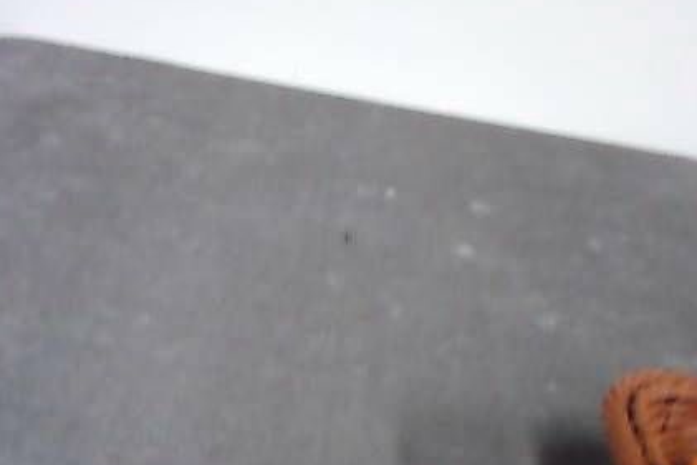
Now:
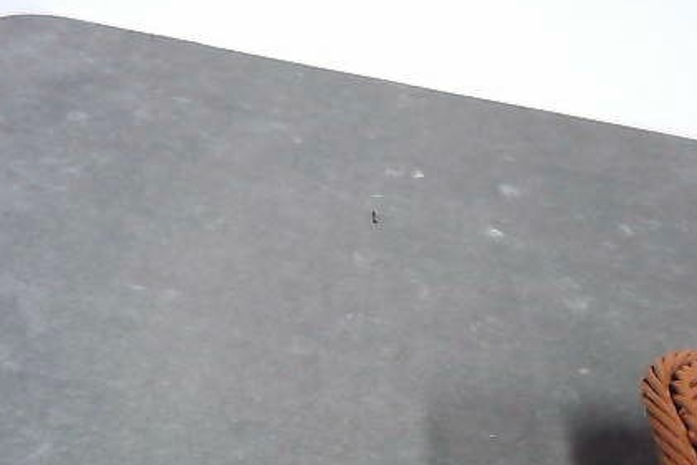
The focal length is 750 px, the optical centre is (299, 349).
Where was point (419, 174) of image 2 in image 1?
[391, 193]
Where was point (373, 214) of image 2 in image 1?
[346, 234]
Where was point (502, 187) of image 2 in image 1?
[473, 204]
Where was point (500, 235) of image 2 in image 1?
[471, 253]
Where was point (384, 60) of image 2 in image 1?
[357, 78]
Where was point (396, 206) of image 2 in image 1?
[368, 225]
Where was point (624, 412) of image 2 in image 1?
[590, 427]
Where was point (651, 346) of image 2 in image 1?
[617, 361]
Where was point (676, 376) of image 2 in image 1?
[634, 397]
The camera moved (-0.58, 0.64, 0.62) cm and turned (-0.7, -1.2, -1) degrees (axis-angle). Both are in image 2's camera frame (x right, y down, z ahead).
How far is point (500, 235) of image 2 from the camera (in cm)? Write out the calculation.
In image 1: (471, 253)
Lens distortion: small
Without the rotation = (471, 253) rotated by (0.7, 1.2, 1) degrees = (490, 246)
Parallax in y = 246 - 235 = 11 px
Pixels from centre = 246 - 349 = -103 px
Depth = (focal length * move down - pixels from centre * move ahead) / parallax = (750 * 0.64 - (-103) * 0.62) / 11 = (480 - (-63.86)) / 11 = 543.86 / 11 = 49.4 cm
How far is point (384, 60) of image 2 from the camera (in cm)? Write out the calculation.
In image 1: (357, 78)
Lens distortion: small
Without the rotation = (357, 78) rotated by (0.7, 1.2, 1) degrees = (378, 68)
Parallax in y = 68 - 60 = 8 px, too small to triangulate
Depth ~ 70.6 cm
